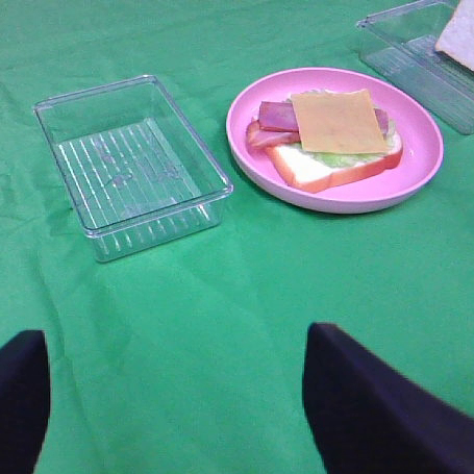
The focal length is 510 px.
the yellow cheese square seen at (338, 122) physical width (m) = 0.08
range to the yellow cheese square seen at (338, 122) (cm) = 52
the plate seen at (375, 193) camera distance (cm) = 49
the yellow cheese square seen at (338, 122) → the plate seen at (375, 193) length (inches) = 3
